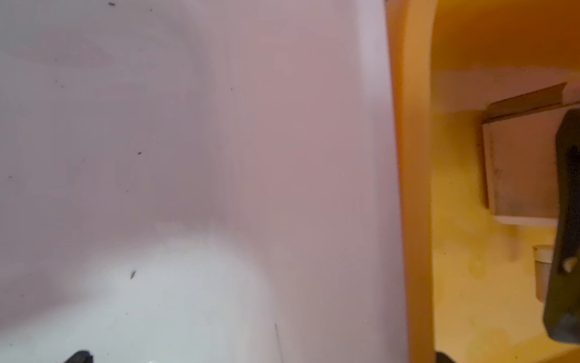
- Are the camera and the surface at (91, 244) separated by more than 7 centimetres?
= Yes
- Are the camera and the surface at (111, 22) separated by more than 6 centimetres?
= Yes
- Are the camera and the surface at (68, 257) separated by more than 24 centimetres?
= No
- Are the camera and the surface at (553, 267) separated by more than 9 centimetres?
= Yes
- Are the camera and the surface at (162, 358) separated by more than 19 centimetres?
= No
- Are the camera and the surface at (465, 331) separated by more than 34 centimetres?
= No
